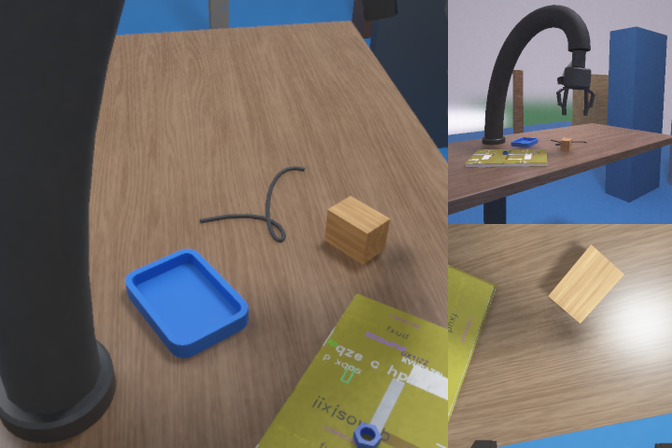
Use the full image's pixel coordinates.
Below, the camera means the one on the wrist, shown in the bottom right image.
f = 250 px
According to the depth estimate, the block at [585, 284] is 19 centimeters from the camera.
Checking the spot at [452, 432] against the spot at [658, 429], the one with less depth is the spot at [452, 432].
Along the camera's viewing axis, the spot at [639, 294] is 22 centimeters out.
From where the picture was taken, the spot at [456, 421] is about 26 centimeters away.
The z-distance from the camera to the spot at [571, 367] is 24 centimeters.
